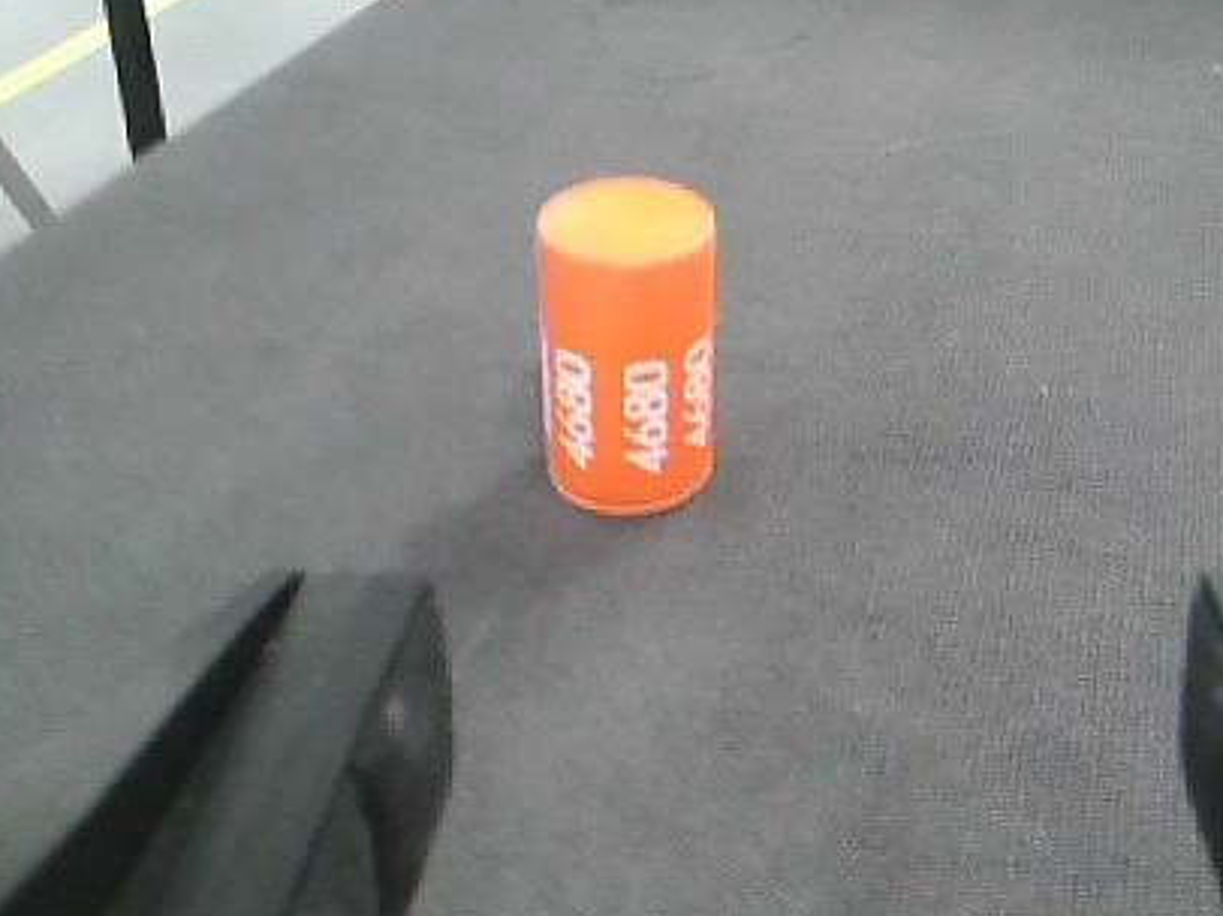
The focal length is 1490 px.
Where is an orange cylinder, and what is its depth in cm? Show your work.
Location: (628, 242)
Endpoints: (626, 179), (626, 513)
Apparent span = 513 - 179 = 334 px
Real span: about 9.1 cm
Depth = focal length * real span / apparent span = 1490 * 9.1 / 334 = 40.6 cm
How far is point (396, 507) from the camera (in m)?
0.409
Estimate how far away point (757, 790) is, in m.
0.332
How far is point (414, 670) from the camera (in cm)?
10.3
